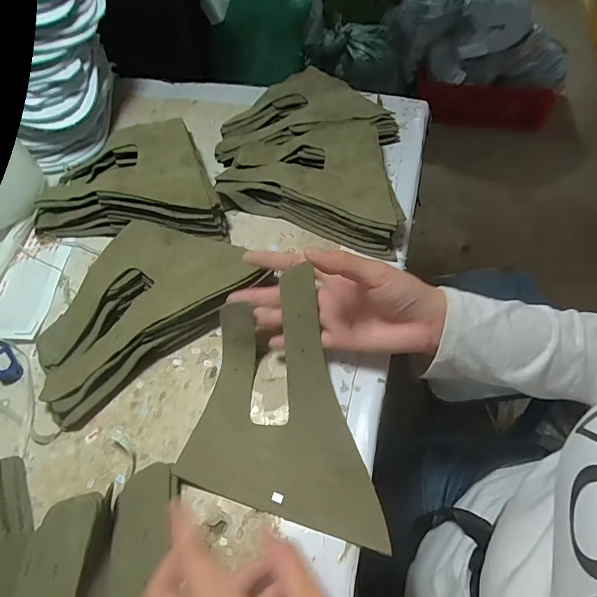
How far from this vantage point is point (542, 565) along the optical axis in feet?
0.80

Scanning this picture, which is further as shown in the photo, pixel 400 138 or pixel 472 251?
pixel 472 251

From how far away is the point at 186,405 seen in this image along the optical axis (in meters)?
0.34

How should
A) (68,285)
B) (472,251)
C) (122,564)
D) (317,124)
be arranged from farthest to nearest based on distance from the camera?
1. (472,251)
2. (317,124)
3. (68,285)
4. (122,564)

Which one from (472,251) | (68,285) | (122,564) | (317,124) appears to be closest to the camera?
(122,564)

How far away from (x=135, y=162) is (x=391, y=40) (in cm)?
168.2

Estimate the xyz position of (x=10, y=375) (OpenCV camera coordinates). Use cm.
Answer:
(-25.5, 6.8, 36.0)

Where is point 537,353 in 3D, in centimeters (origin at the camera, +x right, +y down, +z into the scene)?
(18.1, 4.2, 31.0)

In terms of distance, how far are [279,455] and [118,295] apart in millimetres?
206

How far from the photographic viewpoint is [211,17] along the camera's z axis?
1693 millimetres

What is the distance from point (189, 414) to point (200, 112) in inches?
17.26

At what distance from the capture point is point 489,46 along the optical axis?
60.67 inches

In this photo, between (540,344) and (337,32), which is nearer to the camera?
(540,344)

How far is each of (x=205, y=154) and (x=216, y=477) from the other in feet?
1.28

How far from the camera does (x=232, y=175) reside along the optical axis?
0.47 m

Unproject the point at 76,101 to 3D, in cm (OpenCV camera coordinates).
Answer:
(-26.1, -23.2, 47.9)

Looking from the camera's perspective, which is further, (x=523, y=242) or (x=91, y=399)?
(x=523, y=242)

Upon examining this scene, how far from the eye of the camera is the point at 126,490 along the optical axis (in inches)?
11.39

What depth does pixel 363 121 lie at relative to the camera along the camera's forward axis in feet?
1.57

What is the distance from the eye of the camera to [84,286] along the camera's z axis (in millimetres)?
376

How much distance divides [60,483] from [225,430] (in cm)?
12.9

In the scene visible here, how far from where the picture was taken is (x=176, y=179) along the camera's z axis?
41.3cm

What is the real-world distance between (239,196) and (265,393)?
0.732 ft
